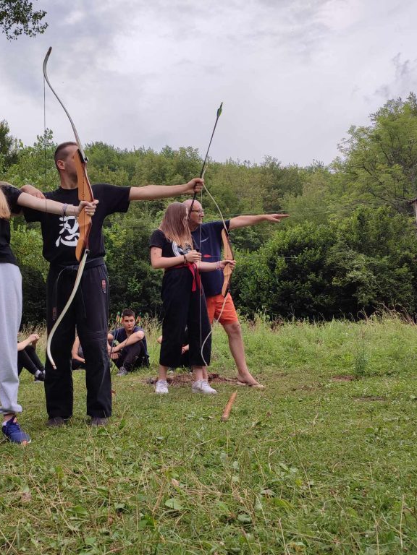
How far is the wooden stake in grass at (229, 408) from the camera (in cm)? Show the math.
Opposite edges: (234, 391), (223, 421)
Real size ≈ 25.7 cm
Apparent size = √((234 − 223)² + (421 − 391)²) = 32 px
Focal length ≈ 550 px
Depth = focal length × real size ÷ apparent size = 550 × 25.7 ÷ 32 = 441.7 cm
